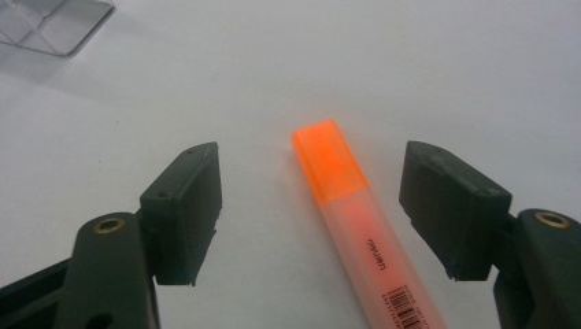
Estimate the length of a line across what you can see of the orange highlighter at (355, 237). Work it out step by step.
Actual size ≈ 2.4 cm
Opposite edges: (336, 248), (387, 220)
Size in the image = sqrt((387 - 336)^2 + (248 - 220)^2) = 58 px
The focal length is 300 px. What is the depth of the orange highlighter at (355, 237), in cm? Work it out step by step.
Distance from the camera = focal length * actual size / size in the image = 300 * 2.4 / 58 = 12.4 cm
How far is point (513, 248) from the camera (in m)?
0.065
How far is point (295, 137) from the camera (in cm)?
14.6
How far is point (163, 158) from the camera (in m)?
0.159
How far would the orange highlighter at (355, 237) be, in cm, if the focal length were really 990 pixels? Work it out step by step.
Distance from the camera = focal length * actual size / size in the image = 990 * 2.4 / 58 = 41.0 cm
